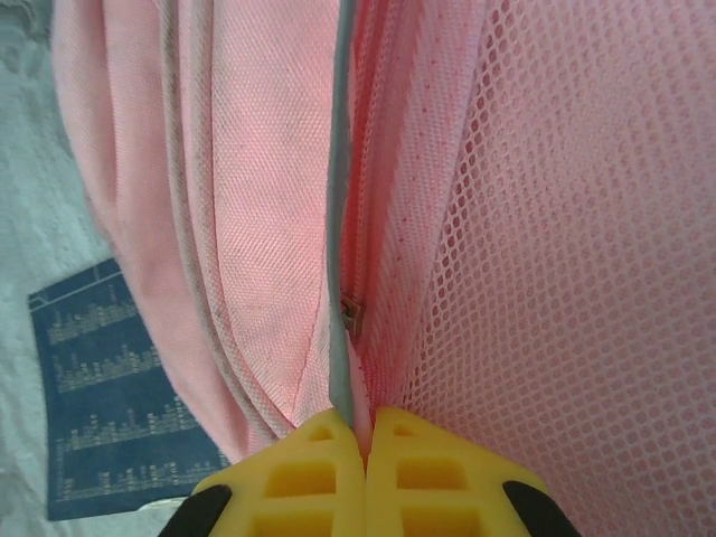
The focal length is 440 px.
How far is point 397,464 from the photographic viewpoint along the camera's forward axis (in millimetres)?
70

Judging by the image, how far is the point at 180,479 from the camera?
0.210 m

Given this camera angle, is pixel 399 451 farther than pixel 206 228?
No

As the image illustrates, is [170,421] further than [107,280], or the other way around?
[107,280]

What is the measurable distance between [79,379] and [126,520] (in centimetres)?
8.3

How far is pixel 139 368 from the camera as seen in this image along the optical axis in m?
0.224

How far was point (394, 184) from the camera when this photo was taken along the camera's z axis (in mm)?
97

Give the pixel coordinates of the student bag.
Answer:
(257, 168)

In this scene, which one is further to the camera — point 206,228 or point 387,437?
point 206,228

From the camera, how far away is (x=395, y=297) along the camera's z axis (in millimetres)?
98

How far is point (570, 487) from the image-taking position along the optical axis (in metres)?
0.088

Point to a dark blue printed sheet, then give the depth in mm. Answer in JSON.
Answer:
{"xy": [111, 392], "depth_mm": 234}

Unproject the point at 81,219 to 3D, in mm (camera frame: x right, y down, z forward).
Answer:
(-162, -29, 251)

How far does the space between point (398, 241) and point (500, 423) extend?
0.146 feet

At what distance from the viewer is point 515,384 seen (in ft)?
0.295

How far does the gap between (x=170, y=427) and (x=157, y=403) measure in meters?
0.014

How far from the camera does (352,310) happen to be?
3.86 inches

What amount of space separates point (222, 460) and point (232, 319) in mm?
115

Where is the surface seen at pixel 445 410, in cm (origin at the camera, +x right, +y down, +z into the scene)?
(1.9, 3.1, 9.7)
